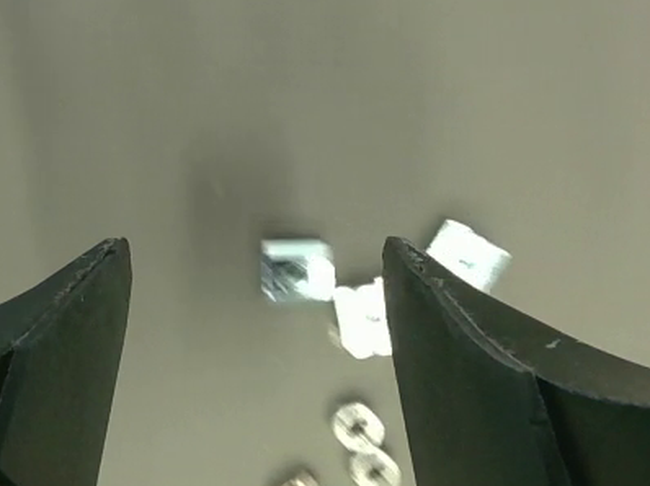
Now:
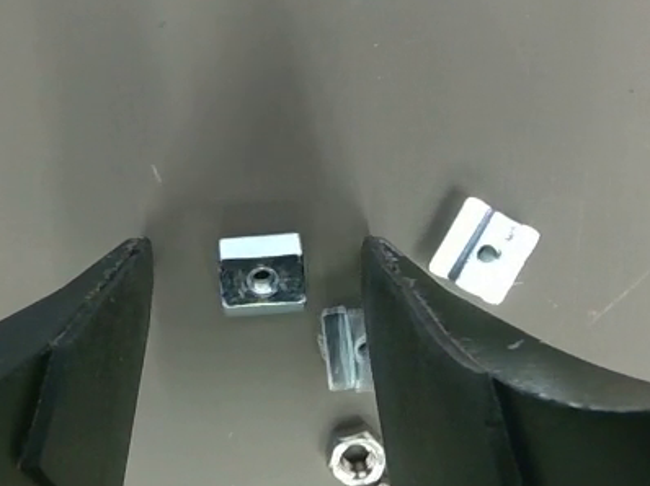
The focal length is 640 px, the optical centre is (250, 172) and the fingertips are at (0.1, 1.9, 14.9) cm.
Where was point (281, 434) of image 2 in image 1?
[287, 406]
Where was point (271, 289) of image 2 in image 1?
[303, 283]
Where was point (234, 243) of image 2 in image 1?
[274, 244]
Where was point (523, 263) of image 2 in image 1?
[493, 276]
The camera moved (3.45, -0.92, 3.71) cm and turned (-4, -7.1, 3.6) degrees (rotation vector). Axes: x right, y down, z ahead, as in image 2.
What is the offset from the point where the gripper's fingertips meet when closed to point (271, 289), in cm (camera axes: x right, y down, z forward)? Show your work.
Same point in image 1: (303, 283)
Lens distortion: small
Without the rotation = (303, 283) rotated by (4, 7.1, -3.6) degrees = (389, 233)
Parallax in x = 389 - 271 = 118 px
Pixels from centre = 389 - 250 = 139 px
Depth = (focal length * move right - pixels from centre * move ahead) / parallax = (640 * 3.45 - 139 * 3.71) / 118 = (2208 - 515.69) / 118 = 1692.31 / 118 = 14.3 cm
Right of the camera = (x - centre x) * depth / focal length = (271 - 250) * 14.3 / 640 = 0.5 cm
Down from the camera = (y - centre y) * depth / focal length = (289 - 172) * 14.3 / 640 = 2.6 cm
From the fingertips = (right, down, depth) - fingertips = (0.5, 2.6, 14.3) - (0.1, 1.9, 14.9) = (0.4, 0.7, -0.6) cm
Between the fingers? yes
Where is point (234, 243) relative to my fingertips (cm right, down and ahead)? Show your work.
Same point in image 1: (274, 244)
Lens distortion: small
Without the rotation = (274, 244) rotated by (4, 7.1, -3.6) degrees = (357, 195)
Parallax in x = 357 - 234 = 123 px
Pixels from centre = 357 - 250 = 107 px
Depth = (focal length * move right - pixels from centre * move ahead) / parallax = (640 * 3.45 - 107 * 3.71) / 123 = (2208 - 396.97) / 123 = 1811.03 / 123 = 14.7 cm
Right of the camera = (x - centre x) * depth / focal length = (234 - 250) * 14.7 / 640 = -0.4 cm
Down from the camera = (y - centre y) * depth / focal length = (243 - 172) * 14.7 / 640 = 1.6 cm
From the fingertips = (right, down, depth) - fingertips = (-0.4, 1.6, 14.7) - (0.1, 1.9, 14.9) = (-0.5, -0.3, -0.2) cm
Between the fingers? yes
